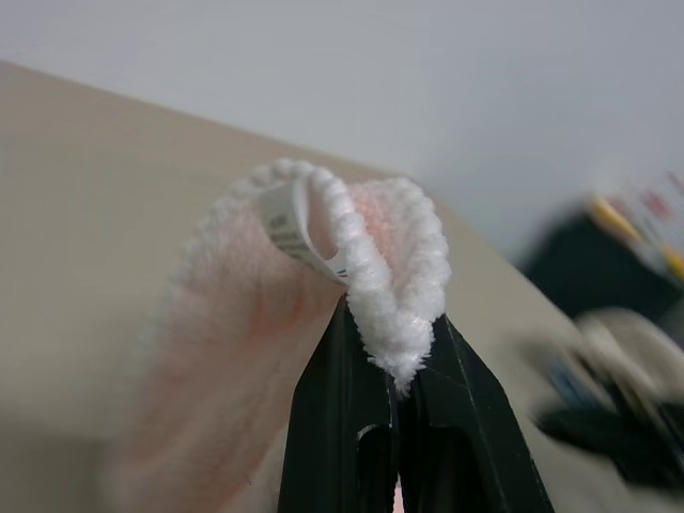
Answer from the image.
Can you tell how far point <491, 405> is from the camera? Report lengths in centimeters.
around 6.2 cm
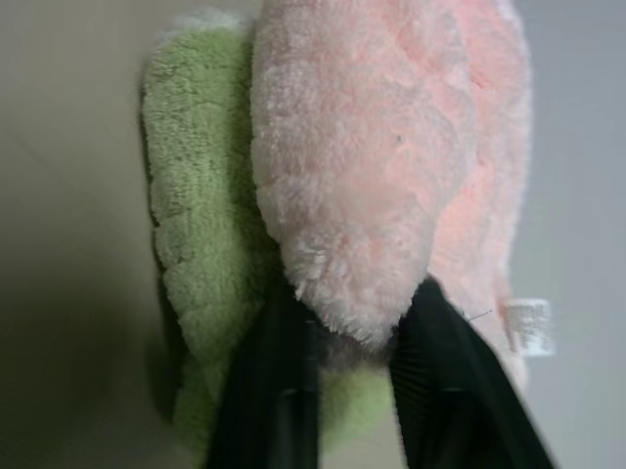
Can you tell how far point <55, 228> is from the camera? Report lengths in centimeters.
around 8.3 cm
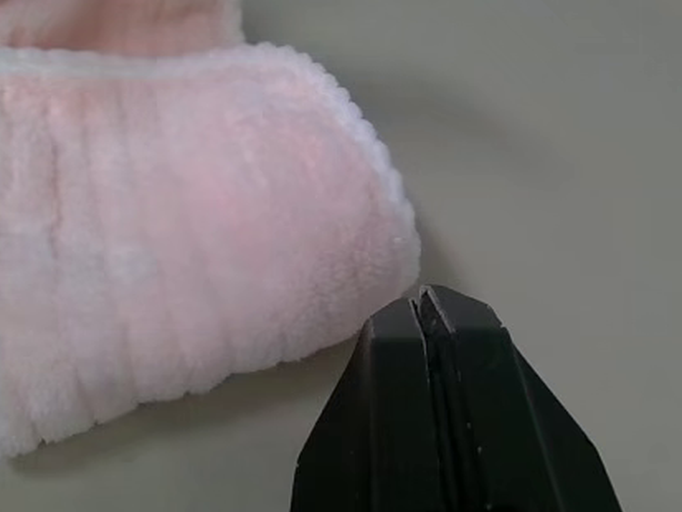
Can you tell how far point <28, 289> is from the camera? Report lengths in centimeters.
around 13.5 cm
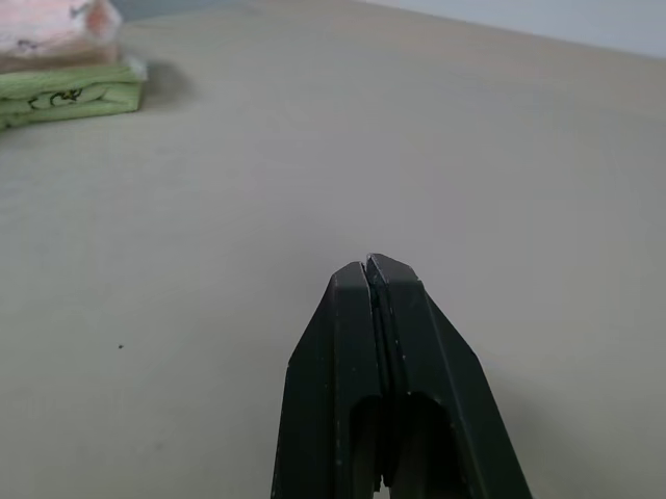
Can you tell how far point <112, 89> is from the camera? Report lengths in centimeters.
around 37.7 cm
